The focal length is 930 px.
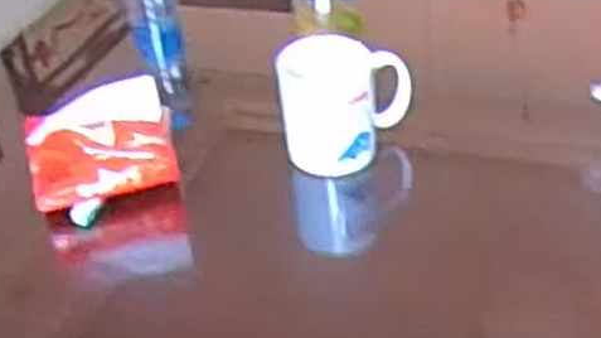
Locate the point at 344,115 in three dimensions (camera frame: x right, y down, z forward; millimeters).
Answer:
(38, -46, 809)

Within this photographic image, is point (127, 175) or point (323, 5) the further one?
point (323, 5)

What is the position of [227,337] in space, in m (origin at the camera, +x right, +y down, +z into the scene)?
(-0.167, 0.386, 2.152)

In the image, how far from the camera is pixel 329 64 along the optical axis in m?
0.817

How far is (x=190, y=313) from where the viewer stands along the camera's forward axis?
2.163m

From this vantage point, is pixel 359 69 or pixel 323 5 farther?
pixel 323 5

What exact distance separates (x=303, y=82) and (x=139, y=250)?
0.231 metres

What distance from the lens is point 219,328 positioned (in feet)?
7.061

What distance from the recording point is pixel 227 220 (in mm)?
2030

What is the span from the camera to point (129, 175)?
2.719ft

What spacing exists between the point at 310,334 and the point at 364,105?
52.63 inches

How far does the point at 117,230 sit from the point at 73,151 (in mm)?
95

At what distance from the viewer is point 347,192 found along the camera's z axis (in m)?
0.878

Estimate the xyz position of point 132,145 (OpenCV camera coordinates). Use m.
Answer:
(-0.145, -0.020, 0.825)

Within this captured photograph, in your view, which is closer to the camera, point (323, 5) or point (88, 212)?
point (88, 212)

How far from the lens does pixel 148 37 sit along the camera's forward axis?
124.0cm

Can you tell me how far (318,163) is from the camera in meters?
0.843

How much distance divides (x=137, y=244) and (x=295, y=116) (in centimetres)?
20.0

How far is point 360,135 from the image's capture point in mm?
831

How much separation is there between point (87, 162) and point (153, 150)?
0.183 ft

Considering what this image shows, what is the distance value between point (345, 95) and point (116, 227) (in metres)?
0.246
